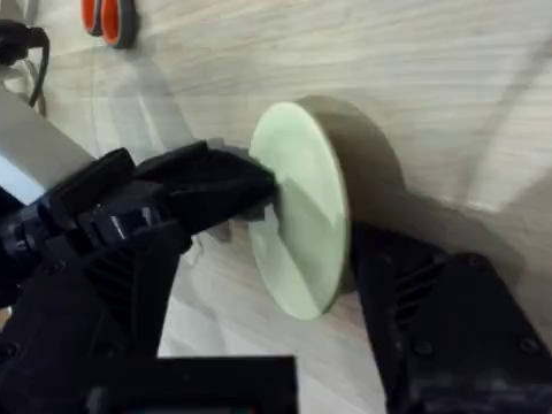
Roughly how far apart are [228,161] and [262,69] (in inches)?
2.33

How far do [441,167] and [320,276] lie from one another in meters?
0.075

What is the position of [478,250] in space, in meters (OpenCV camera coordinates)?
(0.087, 0.019, 0.185)

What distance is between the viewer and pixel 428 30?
17.9cm

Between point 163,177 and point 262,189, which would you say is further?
point 163,177

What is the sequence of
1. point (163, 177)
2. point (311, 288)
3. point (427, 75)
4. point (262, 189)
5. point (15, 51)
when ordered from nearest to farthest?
point (427, 75) → point (311, 288) → point (262, 189) → point (163, 177) → point (15, 51)

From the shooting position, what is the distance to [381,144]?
20.7 cm

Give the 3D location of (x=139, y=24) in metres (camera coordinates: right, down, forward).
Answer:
(-0.110, -0.147, 0.333)

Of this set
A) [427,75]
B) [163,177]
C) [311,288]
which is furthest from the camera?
[163,177]

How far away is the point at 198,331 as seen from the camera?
0.374 m

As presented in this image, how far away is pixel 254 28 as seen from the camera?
247 millimetres

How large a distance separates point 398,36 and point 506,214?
90mm

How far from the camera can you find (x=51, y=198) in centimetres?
21.9

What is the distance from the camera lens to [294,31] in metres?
0.228

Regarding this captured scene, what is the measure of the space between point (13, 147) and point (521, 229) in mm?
265

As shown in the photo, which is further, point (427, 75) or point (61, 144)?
point (61, 144)

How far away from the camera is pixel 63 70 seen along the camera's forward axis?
461mm

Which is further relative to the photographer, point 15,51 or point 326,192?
point 15,51

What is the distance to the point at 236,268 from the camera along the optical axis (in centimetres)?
31.4

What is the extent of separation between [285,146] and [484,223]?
10.2 cm

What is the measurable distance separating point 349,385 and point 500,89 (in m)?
0.185

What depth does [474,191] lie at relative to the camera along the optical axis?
0.181 meters

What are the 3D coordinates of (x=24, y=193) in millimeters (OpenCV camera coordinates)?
(-147, -8, 240)
